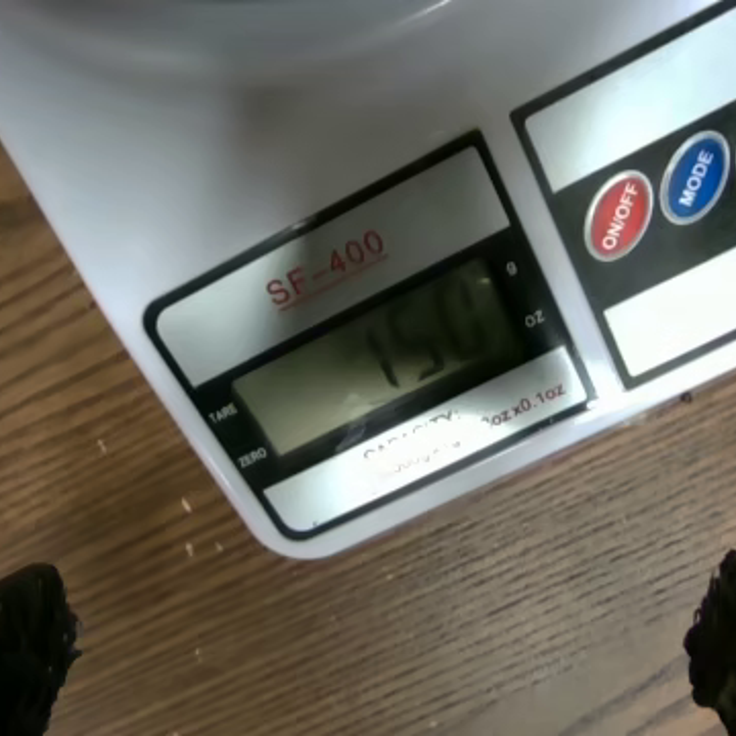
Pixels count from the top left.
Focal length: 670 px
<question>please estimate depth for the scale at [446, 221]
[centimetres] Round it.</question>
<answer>Approximately 12 cm.</answer>
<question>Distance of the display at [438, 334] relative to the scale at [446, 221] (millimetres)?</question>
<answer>Approximately 20 mm.</answer>
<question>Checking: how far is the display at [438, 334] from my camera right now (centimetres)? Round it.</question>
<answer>Approximately 12 cm.</answer>
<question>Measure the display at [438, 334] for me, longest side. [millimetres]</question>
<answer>Approximately 51 mm.</answer>
